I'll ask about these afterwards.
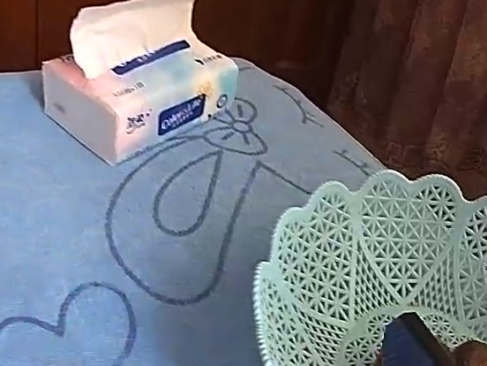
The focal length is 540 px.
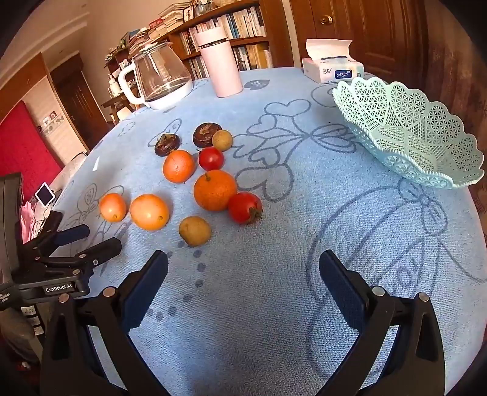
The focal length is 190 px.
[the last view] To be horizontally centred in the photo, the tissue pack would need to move left.
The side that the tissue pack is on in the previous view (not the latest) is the left.
